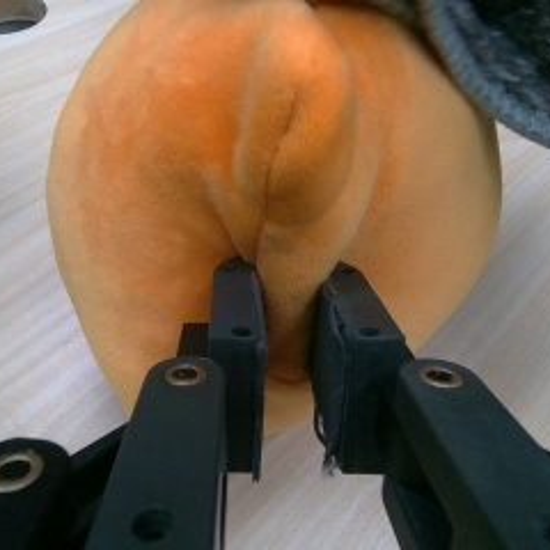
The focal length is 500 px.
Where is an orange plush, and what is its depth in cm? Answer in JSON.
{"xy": [276, 140], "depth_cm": 8.0}
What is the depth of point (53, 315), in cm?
18.7
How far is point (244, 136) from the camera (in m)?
0.081
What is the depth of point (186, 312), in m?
0.100
